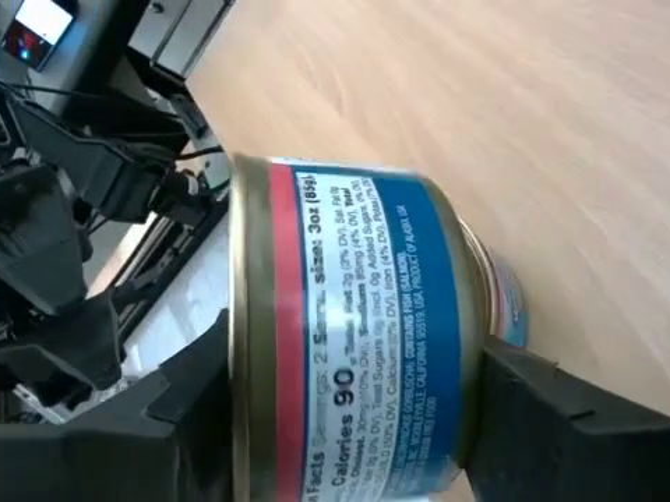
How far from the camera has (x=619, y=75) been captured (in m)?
0.165

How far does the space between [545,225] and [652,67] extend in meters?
0.062

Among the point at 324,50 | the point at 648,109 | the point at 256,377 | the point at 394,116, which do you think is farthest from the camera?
the point at 324,50

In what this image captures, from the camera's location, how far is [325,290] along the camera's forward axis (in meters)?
0.076

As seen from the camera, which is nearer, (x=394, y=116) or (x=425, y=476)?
(x=425, y=476)

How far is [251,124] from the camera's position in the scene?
12.06 inches

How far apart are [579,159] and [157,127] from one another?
723mm

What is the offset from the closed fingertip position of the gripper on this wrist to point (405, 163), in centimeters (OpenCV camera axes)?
(3.1, -6.0, 10.5)

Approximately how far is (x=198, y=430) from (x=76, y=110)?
0.768 m

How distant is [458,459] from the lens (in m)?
0.087

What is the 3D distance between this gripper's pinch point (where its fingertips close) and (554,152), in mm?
114

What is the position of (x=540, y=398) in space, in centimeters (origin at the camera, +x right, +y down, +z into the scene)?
(3.0, 2.1, 6.7)

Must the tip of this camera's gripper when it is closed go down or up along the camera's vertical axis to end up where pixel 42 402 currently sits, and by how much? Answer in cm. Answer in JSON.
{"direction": "down", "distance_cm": 7.2}

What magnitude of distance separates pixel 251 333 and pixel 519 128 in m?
0.153

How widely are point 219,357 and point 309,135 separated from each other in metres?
0.204

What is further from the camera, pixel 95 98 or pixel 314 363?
pixel 95 98

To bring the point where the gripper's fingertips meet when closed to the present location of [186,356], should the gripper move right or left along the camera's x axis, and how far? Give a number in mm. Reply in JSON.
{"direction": "left", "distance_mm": 28}

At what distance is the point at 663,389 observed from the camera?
136mm

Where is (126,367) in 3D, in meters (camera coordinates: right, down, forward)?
(-0.308, 0.172, 0.638)

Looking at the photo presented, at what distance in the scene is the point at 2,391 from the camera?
0.576 m

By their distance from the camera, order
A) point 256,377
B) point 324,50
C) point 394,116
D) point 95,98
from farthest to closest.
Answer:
point 95,98, point 324,50, point 394,116, point 256,377

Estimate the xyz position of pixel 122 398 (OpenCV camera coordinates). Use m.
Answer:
(-0.030, 0.021, 0.061)

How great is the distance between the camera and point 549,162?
0.172 metres

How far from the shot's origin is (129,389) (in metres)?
0.064

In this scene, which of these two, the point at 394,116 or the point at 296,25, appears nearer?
the point at 394,116

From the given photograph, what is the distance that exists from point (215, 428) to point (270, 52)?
29.3 cm

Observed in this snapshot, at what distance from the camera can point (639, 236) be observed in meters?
0.149
